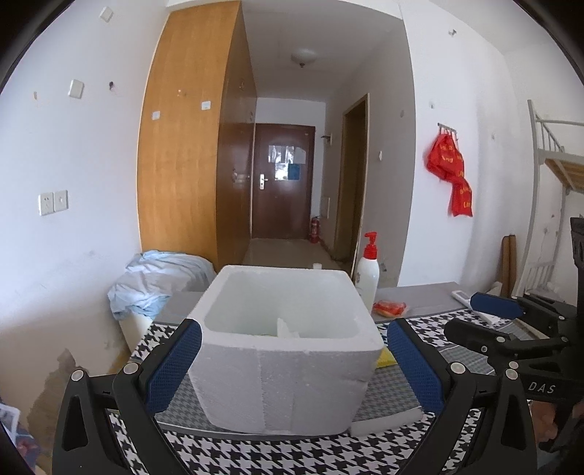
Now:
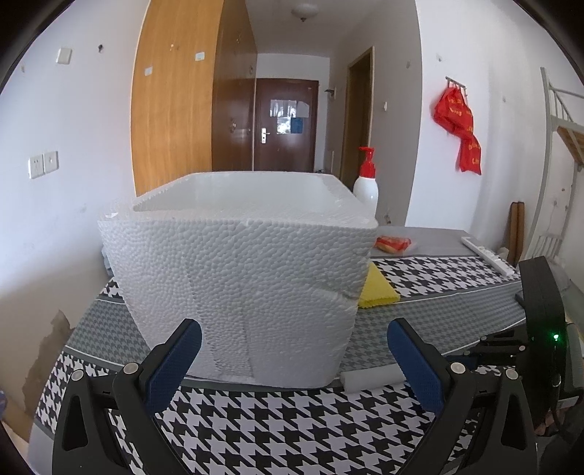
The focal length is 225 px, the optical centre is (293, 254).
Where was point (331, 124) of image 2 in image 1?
[328, 171]
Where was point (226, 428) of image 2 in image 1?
[272, 467]
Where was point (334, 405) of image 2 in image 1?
[349, 445]
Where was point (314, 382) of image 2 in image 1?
[334, 430]
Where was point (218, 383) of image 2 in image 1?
[260, 436]
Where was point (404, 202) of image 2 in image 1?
[399, 251]
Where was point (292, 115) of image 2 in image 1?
[289, 161]
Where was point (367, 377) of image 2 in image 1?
[372, 425]
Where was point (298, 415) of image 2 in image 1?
[323, 454]
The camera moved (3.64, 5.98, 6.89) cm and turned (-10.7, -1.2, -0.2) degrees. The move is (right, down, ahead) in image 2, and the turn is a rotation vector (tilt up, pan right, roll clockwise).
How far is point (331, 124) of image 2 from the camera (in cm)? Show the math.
Same point in image 1: (328, 171)
Lens distortion: too large to triangulate
Estimated depth ≈ 299.9 cm
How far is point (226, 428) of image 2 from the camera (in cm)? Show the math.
Same point in image 1: (272, 467)
Lens distortion: too large to triangulate
Estimated depth ≈ 14.3 cm
